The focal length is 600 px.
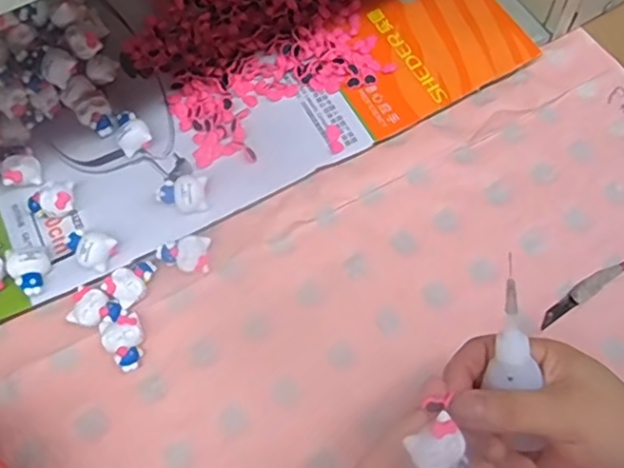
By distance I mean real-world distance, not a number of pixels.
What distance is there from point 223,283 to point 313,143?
126 mm

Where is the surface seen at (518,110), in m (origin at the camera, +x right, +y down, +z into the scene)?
(0.167, -0.099, 0.478)

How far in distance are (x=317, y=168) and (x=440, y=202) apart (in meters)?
0.096

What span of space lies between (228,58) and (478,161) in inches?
8.51

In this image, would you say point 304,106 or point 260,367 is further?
point 304,106

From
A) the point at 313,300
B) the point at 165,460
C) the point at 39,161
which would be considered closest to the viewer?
the point at 165,460

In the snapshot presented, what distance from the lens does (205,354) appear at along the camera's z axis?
1.320 ft

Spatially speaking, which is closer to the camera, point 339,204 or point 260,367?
point 260,367

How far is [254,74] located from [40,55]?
0.520 feet

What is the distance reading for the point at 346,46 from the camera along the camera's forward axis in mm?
489

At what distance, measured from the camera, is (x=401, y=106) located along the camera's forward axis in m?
0.470

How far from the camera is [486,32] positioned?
0.493 metres

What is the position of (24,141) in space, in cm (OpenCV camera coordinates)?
(-21.4, -6.9, 45.6)

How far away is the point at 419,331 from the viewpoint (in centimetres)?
41.4

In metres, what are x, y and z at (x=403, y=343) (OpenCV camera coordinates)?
(0.063, 0.075, 0.410)

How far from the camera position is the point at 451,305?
422 mm

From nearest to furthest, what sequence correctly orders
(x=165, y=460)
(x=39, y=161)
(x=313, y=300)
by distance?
1. (x=165, y=460)
2. (x=313, y=300)
3. (x=39, y=161)

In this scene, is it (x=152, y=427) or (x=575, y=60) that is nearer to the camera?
(x=152, y=427)

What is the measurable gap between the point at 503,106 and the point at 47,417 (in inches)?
15.84

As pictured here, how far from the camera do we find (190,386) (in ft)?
1.299

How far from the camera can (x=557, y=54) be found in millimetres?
504

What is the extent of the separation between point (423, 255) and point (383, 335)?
6.7cm

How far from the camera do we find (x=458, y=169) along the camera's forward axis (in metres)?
0.456
